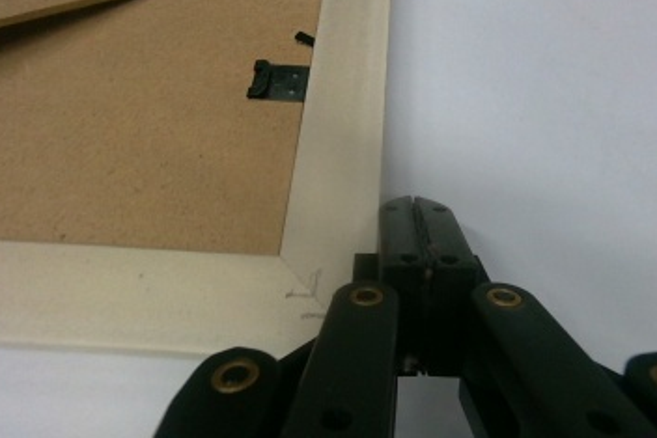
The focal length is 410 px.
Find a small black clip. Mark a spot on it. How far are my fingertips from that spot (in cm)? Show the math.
Where the fingertips would meet: pixel (402, 237), depth ≈ 11.2 cm
Small black clip: pixel (279, 81), depth ≈ 14.2 cm
Ahead = object depth - fingertip depth = 14.2 - 11.2 = 3.0 cm
Right of the fingertips ≈ -4.1 cm
Down from the fingertips ≈ -5.3 cm
Straight-line distance = sqrt(ahead^2 + right^2 + down^2) = sqrt(3.0^2 + (-4.1)^2 + (-5.3)^2) = 7.3 cm
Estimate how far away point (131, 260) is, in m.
0.100
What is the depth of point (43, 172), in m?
0.118
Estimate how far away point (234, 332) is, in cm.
9.2
